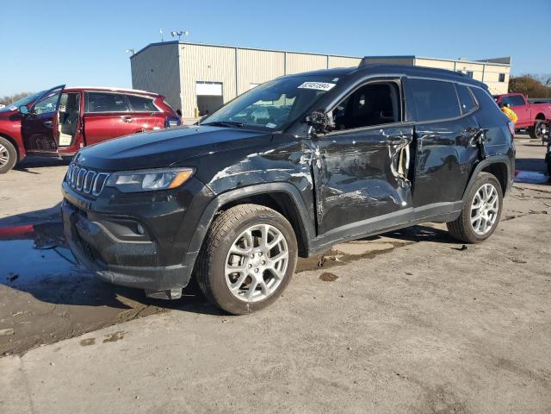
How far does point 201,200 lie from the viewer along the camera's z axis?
2916 mm

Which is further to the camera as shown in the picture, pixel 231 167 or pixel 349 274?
pixel 349 274

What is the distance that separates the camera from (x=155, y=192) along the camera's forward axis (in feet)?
9.33

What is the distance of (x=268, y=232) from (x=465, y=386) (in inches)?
63.1

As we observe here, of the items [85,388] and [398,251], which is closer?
[85,388]

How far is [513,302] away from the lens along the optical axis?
3.59m

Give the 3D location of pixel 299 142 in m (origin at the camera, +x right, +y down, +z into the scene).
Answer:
(0.18, -0.49, 3.36)

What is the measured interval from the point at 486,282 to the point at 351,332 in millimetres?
1650

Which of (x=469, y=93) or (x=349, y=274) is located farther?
(x=469, y=93)

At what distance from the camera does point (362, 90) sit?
410 centimetres

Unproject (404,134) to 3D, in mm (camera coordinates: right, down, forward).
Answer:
(1173, -655, 4035)

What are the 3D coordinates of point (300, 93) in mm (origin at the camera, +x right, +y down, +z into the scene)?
(213, -984, 3850)

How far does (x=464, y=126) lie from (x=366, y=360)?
114 inches

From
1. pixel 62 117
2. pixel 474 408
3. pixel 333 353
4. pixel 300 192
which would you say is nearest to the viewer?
pixel 474 408

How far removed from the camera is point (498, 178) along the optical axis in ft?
17.4

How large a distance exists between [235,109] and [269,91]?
0.37 metres

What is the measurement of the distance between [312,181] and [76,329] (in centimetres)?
200

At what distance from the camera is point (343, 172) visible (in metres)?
3.59

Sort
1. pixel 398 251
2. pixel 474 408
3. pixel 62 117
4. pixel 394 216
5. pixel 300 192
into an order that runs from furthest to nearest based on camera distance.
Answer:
pixel 62 117
pixel 398 251
pixel 394 216
pixel 300 192
pixel 474 408

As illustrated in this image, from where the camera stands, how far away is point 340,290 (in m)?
3.78

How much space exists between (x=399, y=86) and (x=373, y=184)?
1.08 metres

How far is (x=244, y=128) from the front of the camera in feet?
11.9

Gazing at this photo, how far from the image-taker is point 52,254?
4.53 meters
